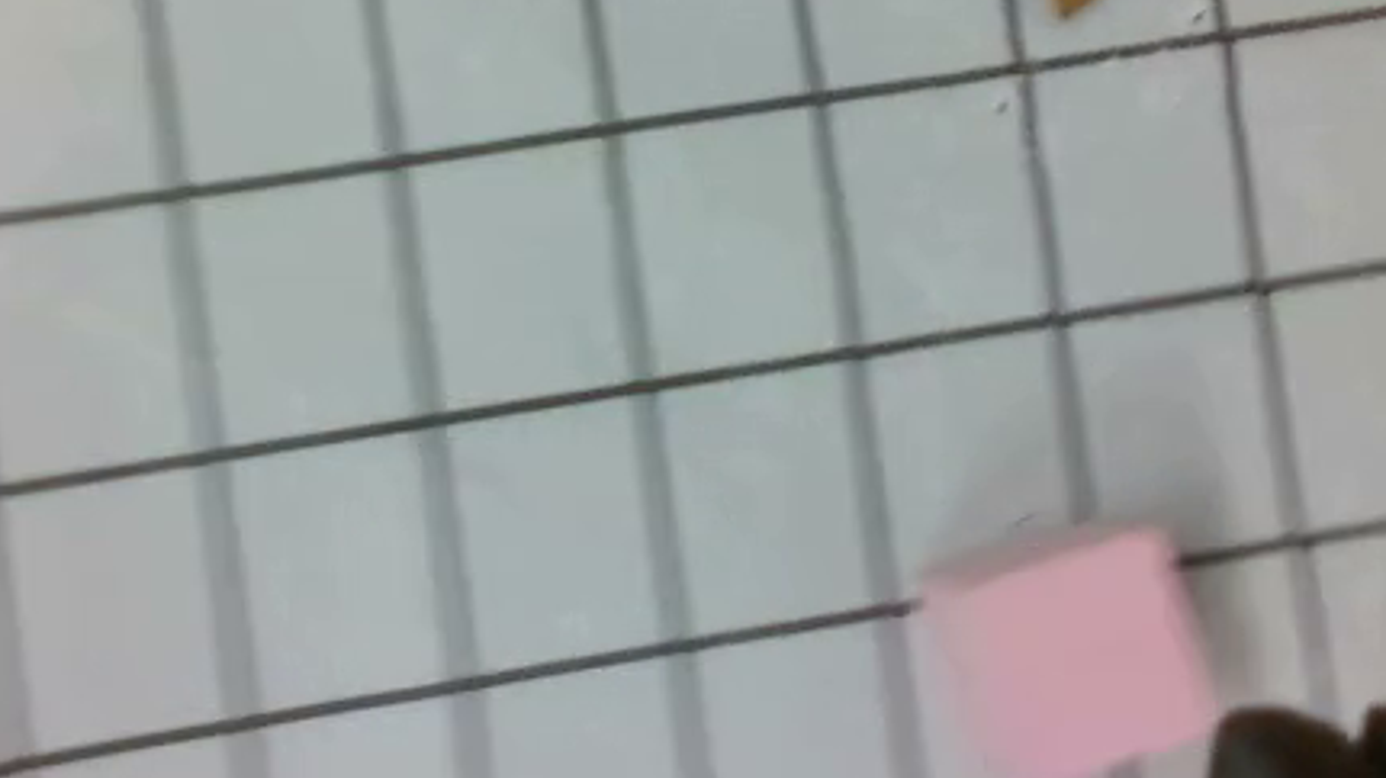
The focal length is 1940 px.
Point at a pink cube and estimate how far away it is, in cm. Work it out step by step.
Location: (1066, 628)
Endpoints: (964, 688), (1187, 613)
Apparent span = sqrt((1187 - 964)^2 + (688 - 613)^2) = 235 px
Physical span: about 4.1 cm
Depth = focal length * physical span / apparent span = 1940 * 4.1 / 235 = 33.8 cm
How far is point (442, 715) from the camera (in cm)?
36.7
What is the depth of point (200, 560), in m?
0.363
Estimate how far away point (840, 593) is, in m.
0.375
